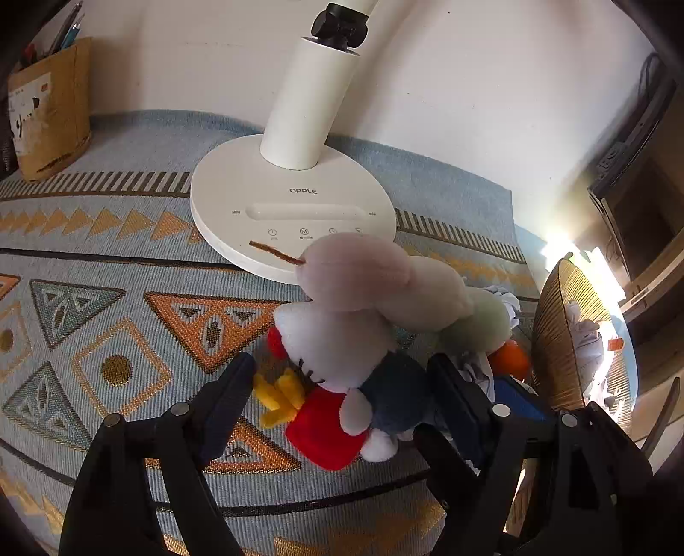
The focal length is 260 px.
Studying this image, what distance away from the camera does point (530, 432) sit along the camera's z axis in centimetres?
5.7

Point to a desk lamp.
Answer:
[290,213]

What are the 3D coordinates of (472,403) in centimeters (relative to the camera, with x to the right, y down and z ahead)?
(4.6, 4.1, 7.5)

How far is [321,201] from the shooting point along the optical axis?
180mm

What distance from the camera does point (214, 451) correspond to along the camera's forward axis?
64 mm

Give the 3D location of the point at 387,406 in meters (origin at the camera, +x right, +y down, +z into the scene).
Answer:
(0.020, 0.049, 0.097)

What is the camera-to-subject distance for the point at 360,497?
0.331 ft

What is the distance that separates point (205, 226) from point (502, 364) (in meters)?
0.214

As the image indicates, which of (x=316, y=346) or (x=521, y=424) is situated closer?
(x=521, y=424)

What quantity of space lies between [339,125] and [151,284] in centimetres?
23.1

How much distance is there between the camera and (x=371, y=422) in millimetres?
97

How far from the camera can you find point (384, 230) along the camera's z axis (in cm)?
19.0

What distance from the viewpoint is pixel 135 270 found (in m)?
0.118

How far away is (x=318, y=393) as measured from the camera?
4.33 inches

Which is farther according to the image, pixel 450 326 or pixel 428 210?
pixel 428 210

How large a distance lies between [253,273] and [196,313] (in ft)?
0.128

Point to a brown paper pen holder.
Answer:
(46,111)

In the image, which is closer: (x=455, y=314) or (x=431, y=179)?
(x=455, y=314)

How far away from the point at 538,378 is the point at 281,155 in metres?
0.268
